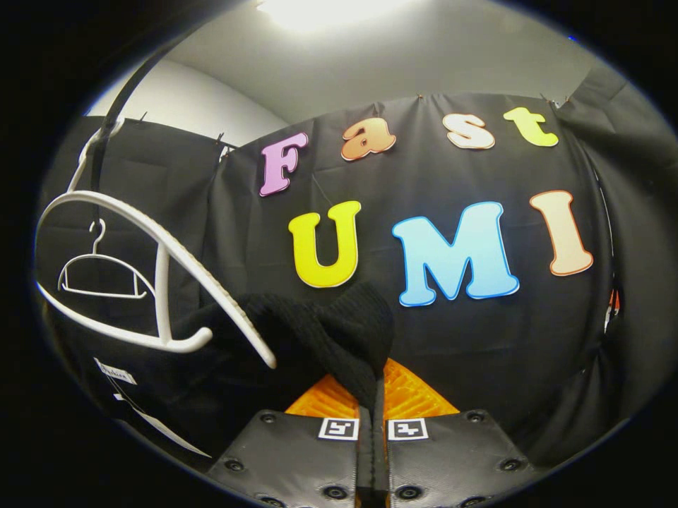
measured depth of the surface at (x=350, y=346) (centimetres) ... 11.1
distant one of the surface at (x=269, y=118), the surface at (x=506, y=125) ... surface at (x=269, y=118)
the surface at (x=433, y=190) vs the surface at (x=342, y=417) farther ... surface at (x=433, y=190)
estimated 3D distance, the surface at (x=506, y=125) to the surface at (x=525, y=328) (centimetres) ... 82.8
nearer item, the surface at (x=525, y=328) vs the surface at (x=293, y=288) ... surface at (x=525, y=328)
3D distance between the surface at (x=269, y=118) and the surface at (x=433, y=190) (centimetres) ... 305.3
